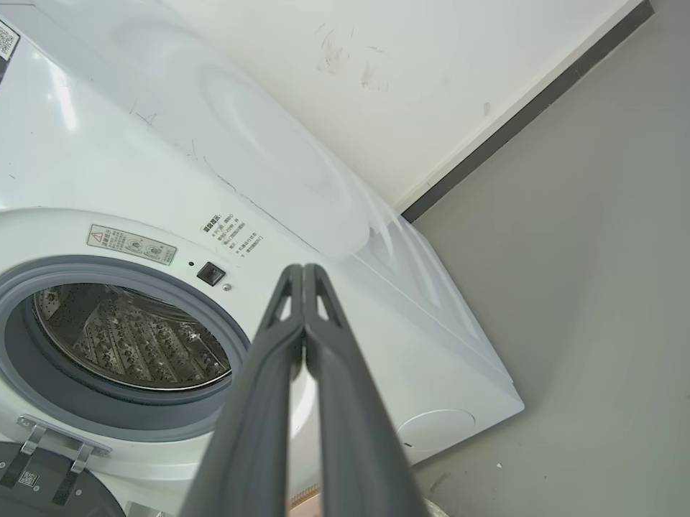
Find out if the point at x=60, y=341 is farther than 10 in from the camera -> Yes
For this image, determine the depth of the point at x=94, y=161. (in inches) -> 10.2 in
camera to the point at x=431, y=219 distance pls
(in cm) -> 98.8 cm
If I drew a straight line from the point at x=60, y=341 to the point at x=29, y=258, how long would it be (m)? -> 0.262 m
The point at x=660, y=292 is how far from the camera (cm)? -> 51.2 cm
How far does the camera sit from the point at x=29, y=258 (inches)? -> 12.6 in
